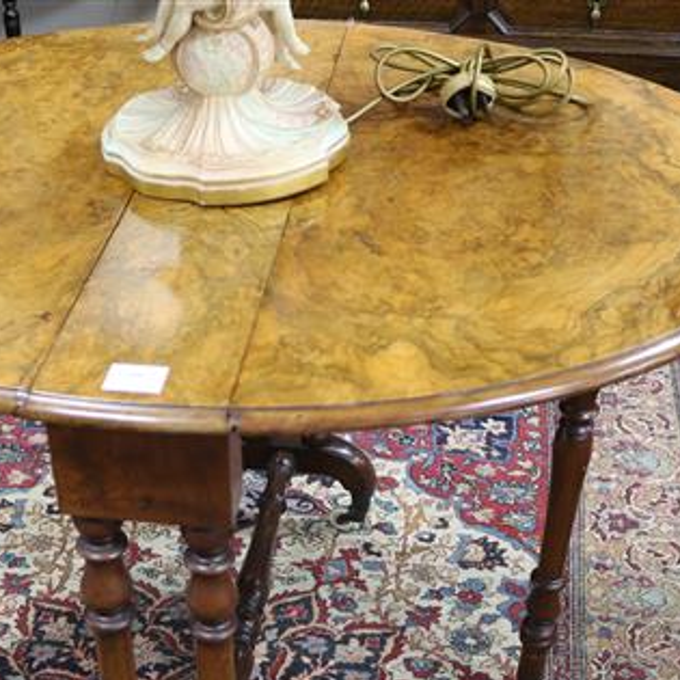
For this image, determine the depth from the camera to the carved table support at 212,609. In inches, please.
Approximately 88.2 in.
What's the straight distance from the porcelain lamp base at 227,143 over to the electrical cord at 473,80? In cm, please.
Approximately 36.1 cm.
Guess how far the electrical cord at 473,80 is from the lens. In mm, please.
Approximately 2495 mm.
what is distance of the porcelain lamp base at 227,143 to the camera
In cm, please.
Approximately 232.5 cm.
